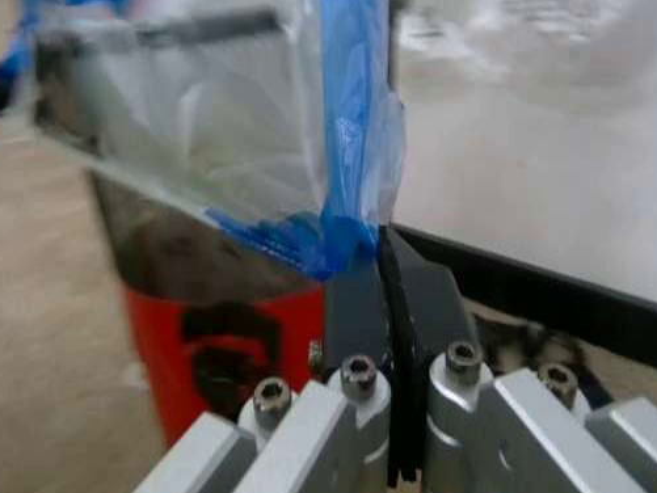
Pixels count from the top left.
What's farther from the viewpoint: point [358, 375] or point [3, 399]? point [3, 399]
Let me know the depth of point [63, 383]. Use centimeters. about 50.9cm
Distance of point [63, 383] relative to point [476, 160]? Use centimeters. about 52.9cm
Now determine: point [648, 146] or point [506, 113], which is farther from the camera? point [506, 113]
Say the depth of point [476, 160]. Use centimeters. about 49.4cm
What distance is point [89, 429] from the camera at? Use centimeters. about 44.6cm
